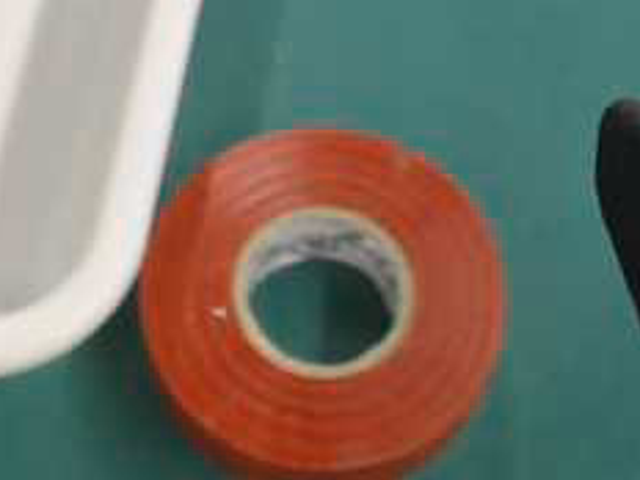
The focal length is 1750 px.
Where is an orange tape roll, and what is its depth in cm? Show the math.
Position in the image: (302, 428)
Endpoints: (144, 313), (503, 313)
Size in pixels = 503 − 144 = 359 px
Real size ≈ 7.2 cm
Distance = focal length × real size / size in pixels = 1750 × 7.2 / 359 = 35.1 cm
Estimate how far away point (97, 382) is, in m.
0.36
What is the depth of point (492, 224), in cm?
38.3
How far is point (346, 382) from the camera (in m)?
0.34
